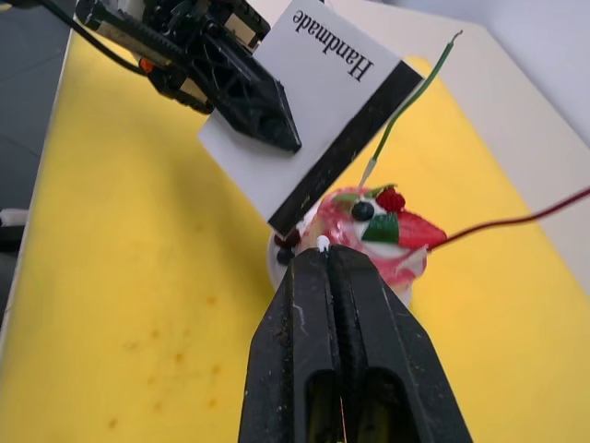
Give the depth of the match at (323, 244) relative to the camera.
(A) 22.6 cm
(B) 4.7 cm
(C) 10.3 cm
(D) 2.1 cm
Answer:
C
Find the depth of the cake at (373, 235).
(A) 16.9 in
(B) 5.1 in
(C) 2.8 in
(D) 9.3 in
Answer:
D
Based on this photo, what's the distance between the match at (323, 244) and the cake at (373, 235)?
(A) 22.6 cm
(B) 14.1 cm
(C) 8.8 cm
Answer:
B
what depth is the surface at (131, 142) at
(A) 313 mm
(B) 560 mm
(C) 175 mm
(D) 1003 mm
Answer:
A
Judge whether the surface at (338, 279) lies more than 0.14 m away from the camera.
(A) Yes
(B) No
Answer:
B
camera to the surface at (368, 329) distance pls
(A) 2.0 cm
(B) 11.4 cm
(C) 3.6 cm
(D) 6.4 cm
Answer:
D
